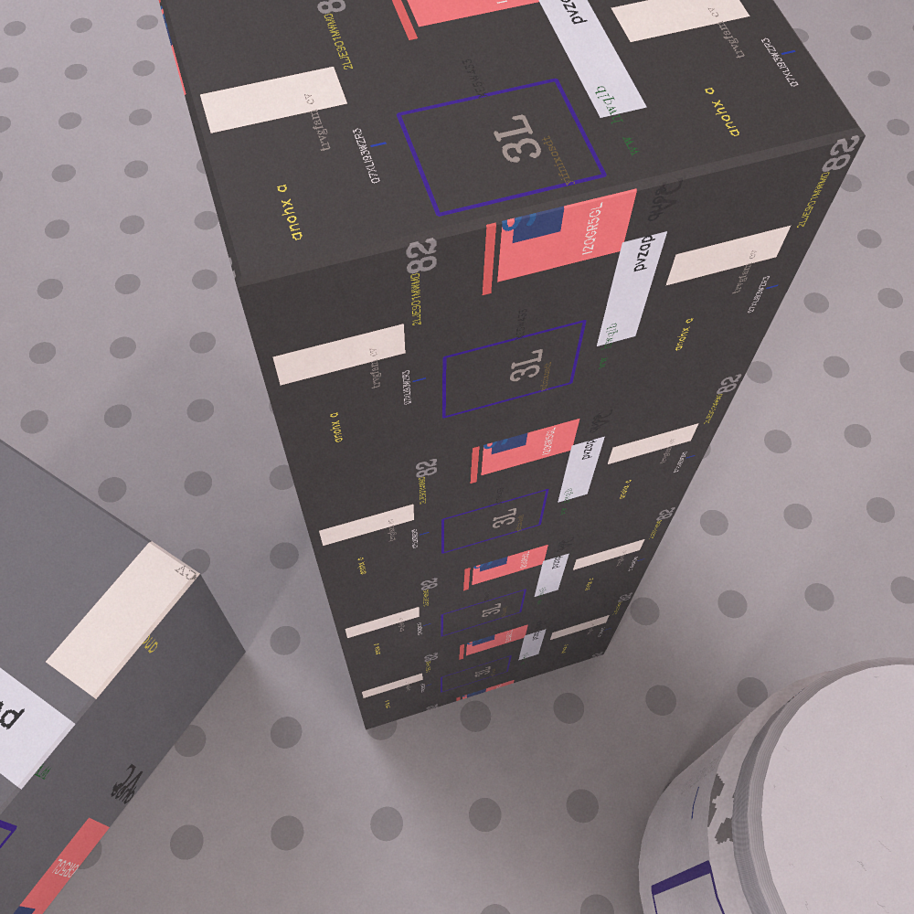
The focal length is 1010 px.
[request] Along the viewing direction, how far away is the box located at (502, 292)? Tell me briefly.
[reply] Somewhere near 12.0 cm.
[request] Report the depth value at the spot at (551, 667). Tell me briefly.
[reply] I'd say 29.3 cm.
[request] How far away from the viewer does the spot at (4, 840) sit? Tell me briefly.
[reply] Approximately 22.3 cm.
